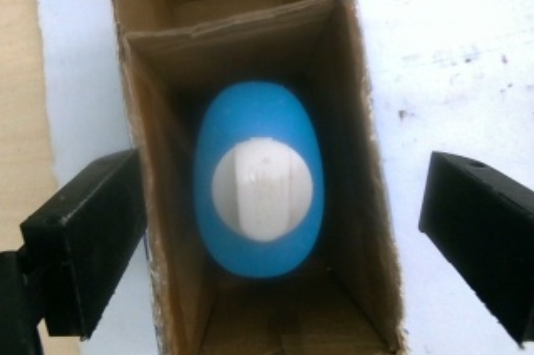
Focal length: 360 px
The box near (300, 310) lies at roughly 20.3 centimetres from the camera.
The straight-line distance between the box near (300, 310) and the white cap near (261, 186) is 12.4 centimetres.
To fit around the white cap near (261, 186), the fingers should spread 3.2 centimetres.
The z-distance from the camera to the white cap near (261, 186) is 10.9 centimetres.
